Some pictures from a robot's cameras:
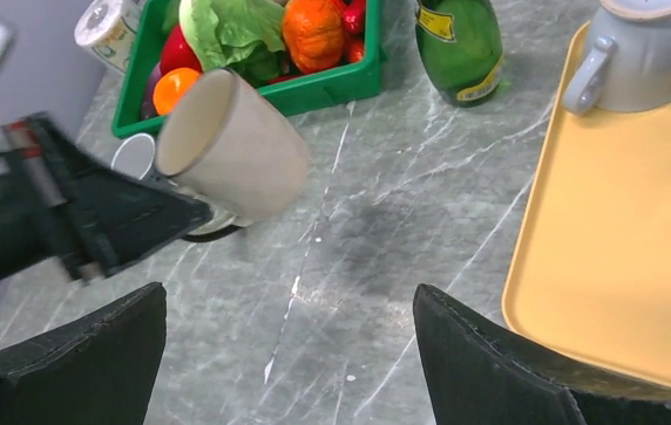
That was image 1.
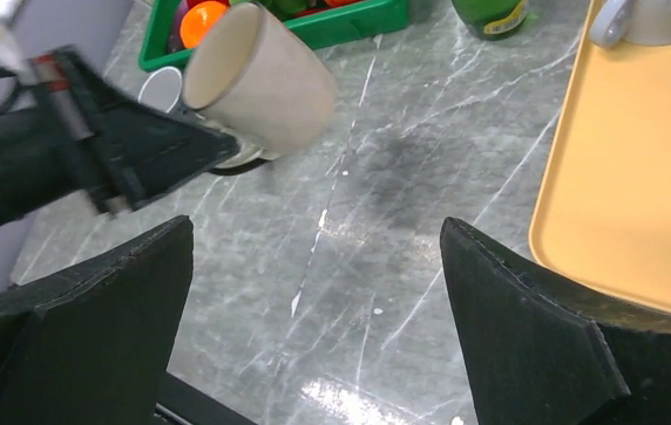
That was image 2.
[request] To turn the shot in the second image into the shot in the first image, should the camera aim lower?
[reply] no
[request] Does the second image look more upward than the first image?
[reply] no
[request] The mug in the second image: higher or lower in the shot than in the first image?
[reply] higher
